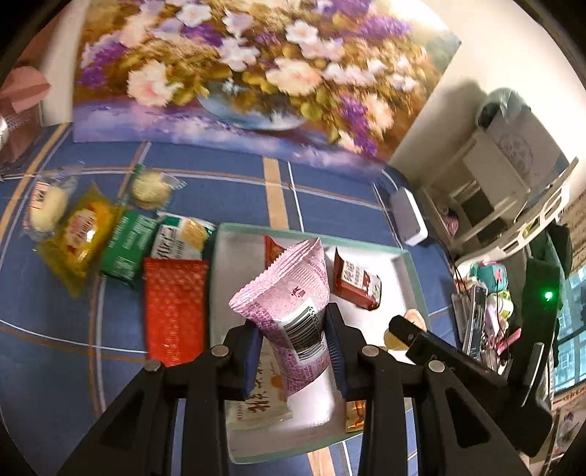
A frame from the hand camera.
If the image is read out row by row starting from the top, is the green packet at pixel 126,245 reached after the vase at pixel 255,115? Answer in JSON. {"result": "yes"}
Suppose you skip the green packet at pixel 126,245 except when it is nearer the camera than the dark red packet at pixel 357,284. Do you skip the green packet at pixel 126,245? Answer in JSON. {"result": "no"}
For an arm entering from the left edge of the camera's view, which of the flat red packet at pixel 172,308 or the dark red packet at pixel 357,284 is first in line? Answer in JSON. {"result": "the flat red packet"}
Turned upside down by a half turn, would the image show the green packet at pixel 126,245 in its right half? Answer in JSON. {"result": "yes"}
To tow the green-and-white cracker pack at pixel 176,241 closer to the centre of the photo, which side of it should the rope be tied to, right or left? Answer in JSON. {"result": "right"}
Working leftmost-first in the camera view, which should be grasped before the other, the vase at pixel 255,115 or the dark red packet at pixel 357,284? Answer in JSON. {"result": "the vase"}
